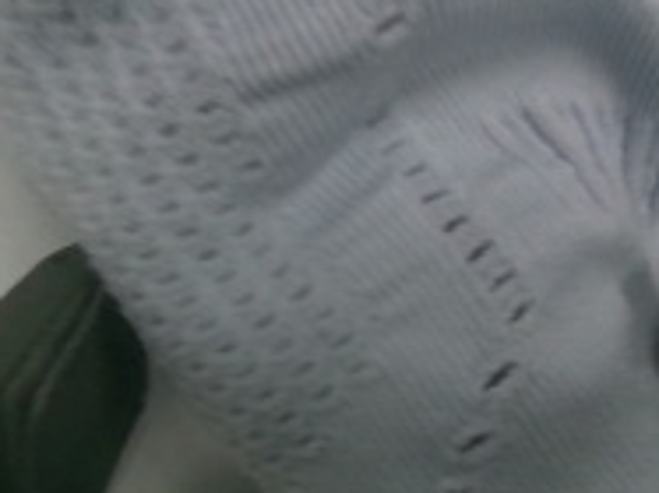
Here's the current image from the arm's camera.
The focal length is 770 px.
depth of the garment @ [435, 163] = 8 centimetres
the garment @ [435, 163] / the spot at pixel [368, 480] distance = 3 centimetres
range to the spot at pixel [399, 420] = 8 centimetres
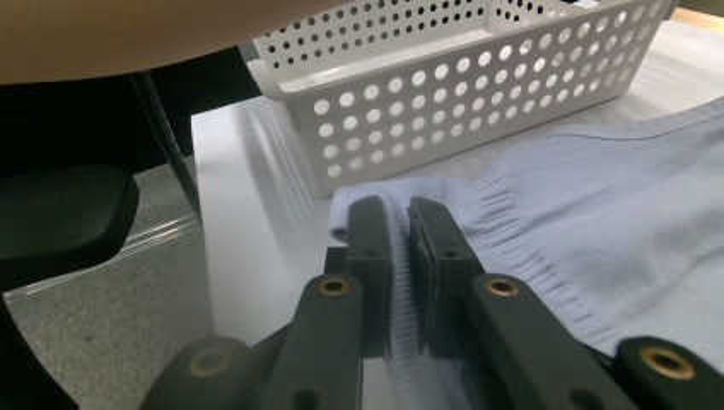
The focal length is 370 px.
depth of the spot at pixel [110, 226] = 21 centimetres
the spot at pixel [243, 120] / the spot at pixel [523, 33] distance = 25 centimetres
range to the spot at pixel [243, 120] = 35 centimetres
